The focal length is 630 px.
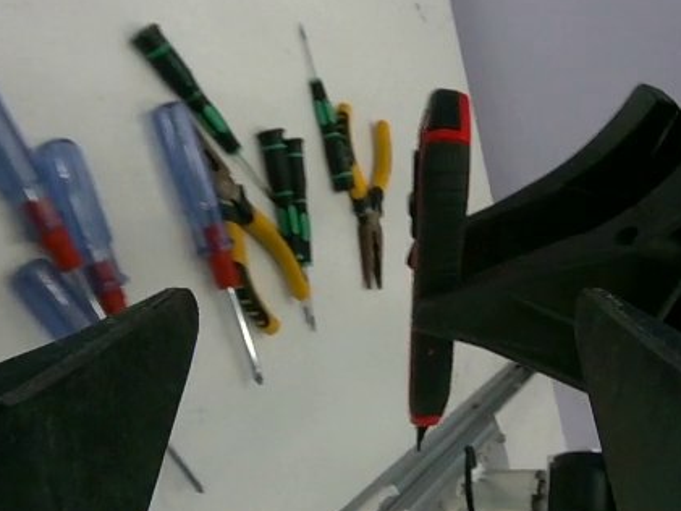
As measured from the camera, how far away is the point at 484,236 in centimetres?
24.5

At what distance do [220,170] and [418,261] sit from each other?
23.9 centimetres

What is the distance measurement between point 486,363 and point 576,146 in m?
0.30

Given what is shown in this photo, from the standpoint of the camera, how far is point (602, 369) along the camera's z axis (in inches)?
4.94

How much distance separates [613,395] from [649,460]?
0.02 metres

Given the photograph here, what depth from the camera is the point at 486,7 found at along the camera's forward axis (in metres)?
0.82

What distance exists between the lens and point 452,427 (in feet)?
2.10

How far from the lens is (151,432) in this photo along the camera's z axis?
131mm

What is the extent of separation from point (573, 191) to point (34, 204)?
0.25m

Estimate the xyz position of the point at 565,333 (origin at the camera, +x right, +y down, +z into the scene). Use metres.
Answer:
(0.079, 0.028, 0.217)

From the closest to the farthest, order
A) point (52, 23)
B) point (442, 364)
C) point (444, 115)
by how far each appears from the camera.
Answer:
point (444, 115) < point (442, 364) < point (52, 23)

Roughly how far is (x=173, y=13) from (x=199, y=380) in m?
0.24

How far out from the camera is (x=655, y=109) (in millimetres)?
218

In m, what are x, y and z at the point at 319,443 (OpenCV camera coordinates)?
(-0.015, 0.139, 0.477)

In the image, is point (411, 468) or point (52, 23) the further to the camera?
point (411, 468)

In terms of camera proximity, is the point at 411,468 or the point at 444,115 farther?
the point at 411,468

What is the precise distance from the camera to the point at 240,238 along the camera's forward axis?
426 mm

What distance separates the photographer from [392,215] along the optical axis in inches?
24.32

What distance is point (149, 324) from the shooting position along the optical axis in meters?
0.13

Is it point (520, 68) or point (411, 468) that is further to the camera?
point (520, 68)

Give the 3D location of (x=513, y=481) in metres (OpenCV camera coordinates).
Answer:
(0.163, 0.212, 0.586)

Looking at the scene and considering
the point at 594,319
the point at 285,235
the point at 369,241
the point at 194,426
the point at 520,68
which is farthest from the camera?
the point at 520,68

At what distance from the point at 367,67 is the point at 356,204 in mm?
162
